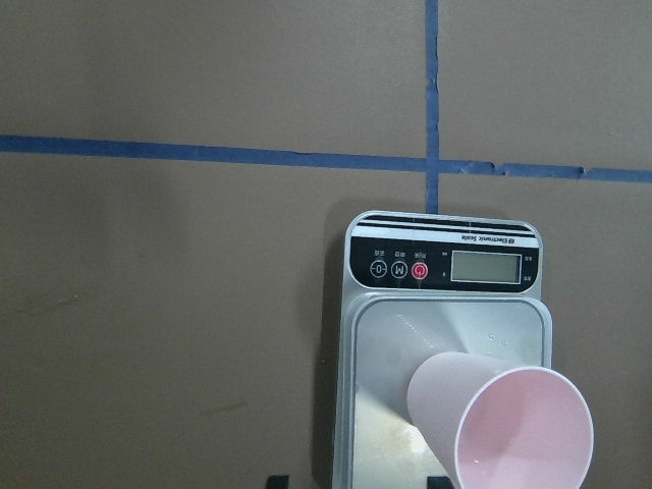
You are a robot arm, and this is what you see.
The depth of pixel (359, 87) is 33.2 centimetres.
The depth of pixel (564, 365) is 37.2 centimetres.
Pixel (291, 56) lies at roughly 32.1 centimetres from the camera.
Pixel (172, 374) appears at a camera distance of 30.7 centimetres.
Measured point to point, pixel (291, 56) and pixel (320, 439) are 26.3 centimetres apart.
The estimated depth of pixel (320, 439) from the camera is 32.8 centimetres.
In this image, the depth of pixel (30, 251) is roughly 28.8 centimetres.
